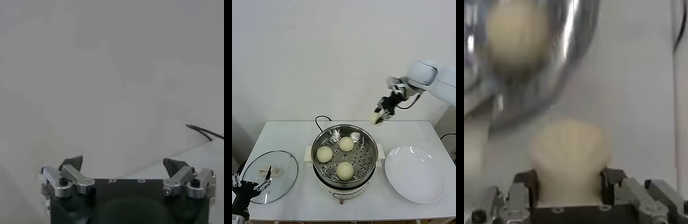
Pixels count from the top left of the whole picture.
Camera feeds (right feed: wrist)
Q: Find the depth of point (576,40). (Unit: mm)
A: Maybe 335 millimetres.
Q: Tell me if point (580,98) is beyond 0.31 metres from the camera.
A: Yes.
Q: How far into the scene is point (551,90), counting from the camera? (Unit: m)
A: Estimated at 0.327 metres.
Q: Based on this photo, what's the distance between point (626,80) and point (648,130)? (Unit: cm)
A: I'd say 9.8 centimetres.
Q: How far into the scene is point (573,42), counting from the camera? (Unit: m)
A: The depth is 0.334 metres.
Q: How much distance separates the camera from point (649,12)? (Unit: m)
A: That's 0.629 metres.
